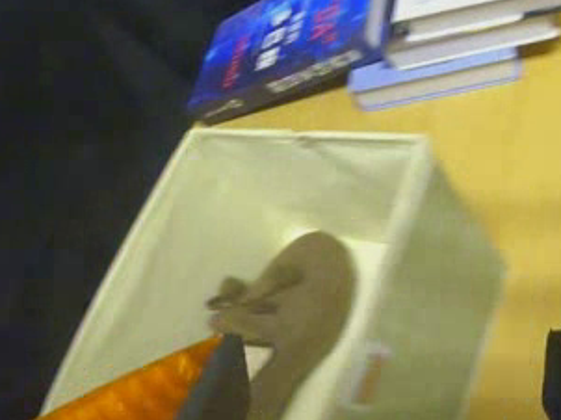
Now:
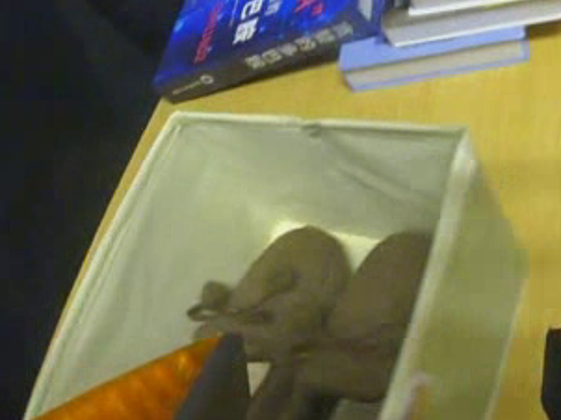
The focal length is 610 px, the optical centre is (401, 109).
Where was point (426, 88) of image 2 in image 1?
[427, 107]
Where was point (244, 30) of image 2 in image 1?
[266, 58]
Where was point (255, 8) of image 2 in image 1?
[276, 38]
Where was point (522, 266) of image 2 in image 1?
[505, 265]
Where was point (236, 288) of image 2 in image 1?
[252, 283]
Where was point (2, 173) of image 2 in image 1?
[51, 192]
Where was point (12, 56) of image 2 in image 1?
[59, 84]
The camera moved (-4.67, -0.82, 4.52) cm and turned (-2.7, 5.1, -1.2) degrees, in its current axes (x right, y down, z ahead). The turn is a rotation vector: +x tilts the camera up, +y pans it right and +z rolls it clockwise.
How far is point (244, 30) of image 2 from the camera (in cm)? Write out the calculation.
Match in image 1: (266, 58)
Lens distortion: too large to triangulate
Depth by eye ~ 57.2 cm
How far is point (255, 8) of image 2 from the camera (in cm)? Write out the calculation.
Match in image 1: (276, 38)
Lens distortion: too large to triangulate
Depth by eye ~ 58.7 cm
